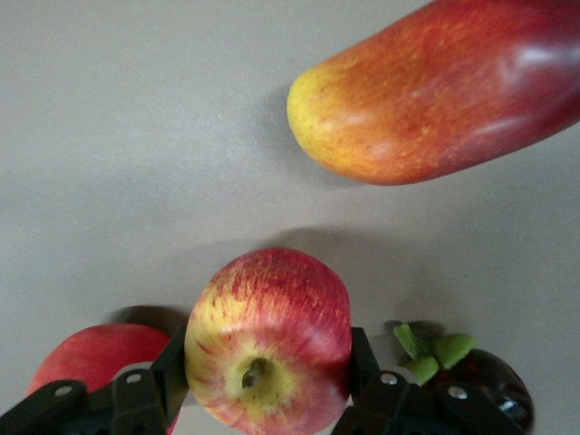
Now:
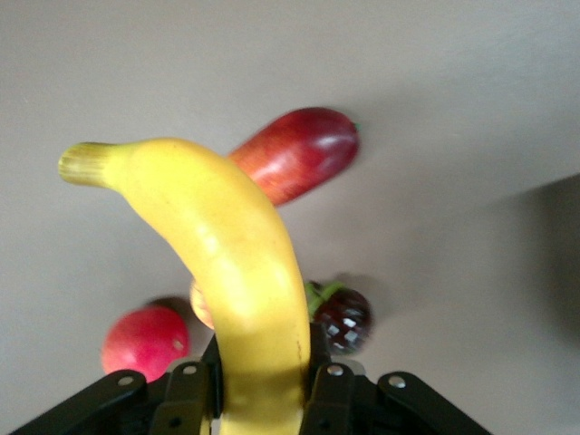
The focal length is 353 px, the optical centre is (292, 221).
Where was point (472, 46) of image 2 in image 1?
out of view
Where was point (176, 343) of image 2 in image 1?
hidden
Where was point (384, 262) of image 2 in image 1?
[547, 311]
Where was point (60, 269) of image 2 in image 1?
out of view
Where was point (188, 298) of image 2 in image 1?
[191, 315]
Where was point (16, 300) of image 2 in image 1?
out of view
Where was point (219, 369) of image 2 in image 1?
on the gripper
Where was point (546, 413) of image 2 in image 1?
out of view
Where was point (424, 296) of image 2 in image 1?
out of view
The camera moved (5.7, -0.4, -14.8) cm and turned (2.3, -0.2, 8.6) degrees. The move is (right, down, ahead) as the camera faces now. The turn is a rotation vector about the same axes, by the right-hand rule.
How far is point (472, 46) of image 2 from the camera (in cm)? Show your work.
In image 1: out of view, so can't triangulate
Depth by eye: about 28.3 cm
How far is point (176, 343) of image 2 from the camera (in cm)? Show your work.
In image 1: hidden, so can't triangulate
Depth by eye: about 32.4 cm
